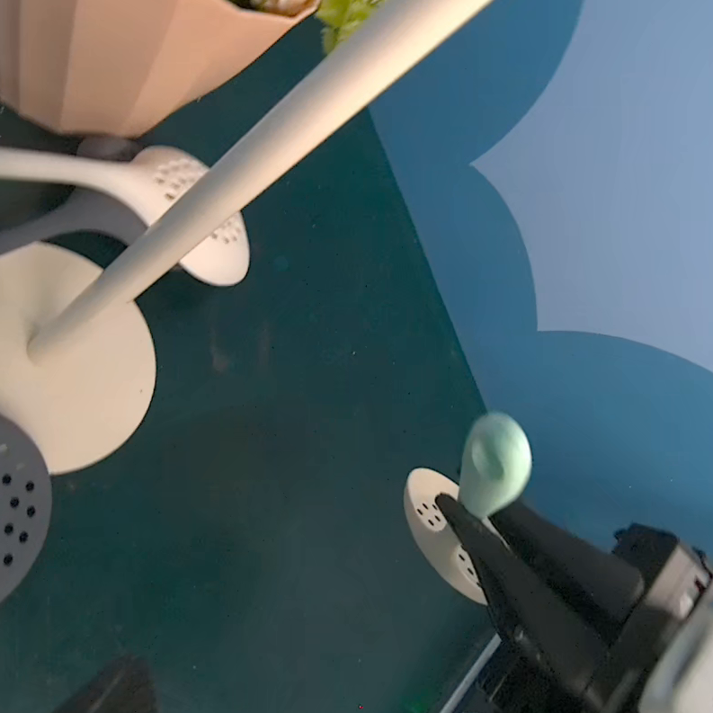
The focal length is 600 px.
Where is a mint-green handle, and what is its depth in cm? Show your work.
Location: (494, 453)
Edges: (487, 516), (504, 414)
Span in pixels = sqrt((504 - 487)^2 + (516 - 414)^2) = 103 px
Real span ≈ 3.9 cm
Depth = focal length * real span / span in pixels = 600 * 3.9 / 103 = 22.7 cm
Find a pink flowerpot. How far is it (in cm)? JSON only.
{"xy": [93, 37], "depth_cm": 33.4}
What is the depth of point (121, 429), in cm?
38.8
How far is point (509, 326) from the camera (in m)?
0.744
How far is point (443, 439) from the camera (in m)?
0.652
